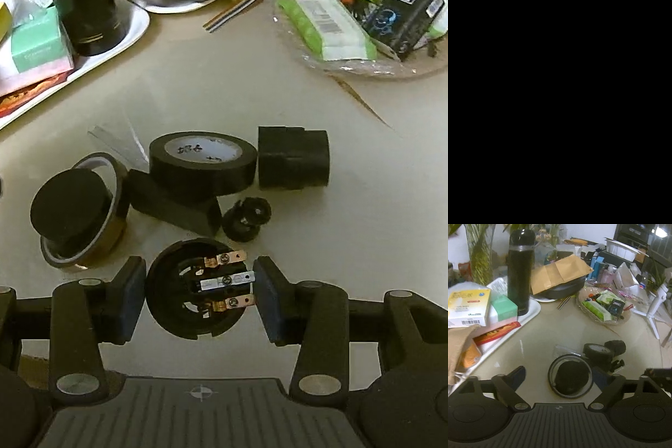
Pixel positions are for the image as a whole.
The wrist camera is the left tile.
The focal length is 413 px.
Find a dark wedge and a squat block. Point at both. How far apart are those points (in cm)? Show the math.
Dark wedge: pixel (175, 206), depth ≈ 26.4 cm
Squat block: pixel (294, 157), depth ≈ 25.5 cm
Difference in the image plane ≈ 8.2 cm
Depth difference = 26.4 − 25.5 = 0.9 cm
Distance = √(difference in the image plane² + depth difference²) = √(8.2² + 0.9²) = 8.2 cm
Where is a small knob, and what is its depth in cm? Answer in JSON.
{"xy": [246, 218], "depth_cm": 25.0}
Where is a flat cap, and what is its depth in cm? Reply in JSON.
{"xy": [70, 209], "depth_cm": 26.0}
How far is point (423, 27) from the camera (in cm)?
30.9
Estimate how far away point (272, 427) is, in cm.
4.7
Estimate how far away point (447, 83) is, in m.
0.311
